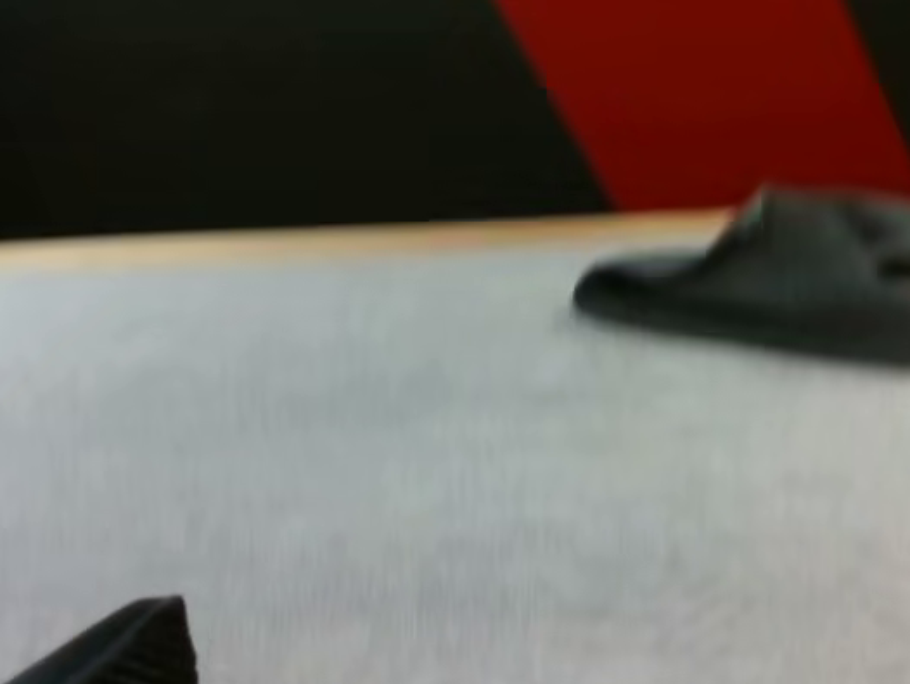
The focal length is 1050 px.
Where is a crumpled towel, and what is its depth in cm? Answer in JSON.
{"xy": [800, 286], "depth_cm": 59.8}
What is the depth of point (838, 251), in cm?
59.4
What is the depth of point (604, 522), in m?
0.526
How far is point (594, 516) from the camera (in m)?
0.531
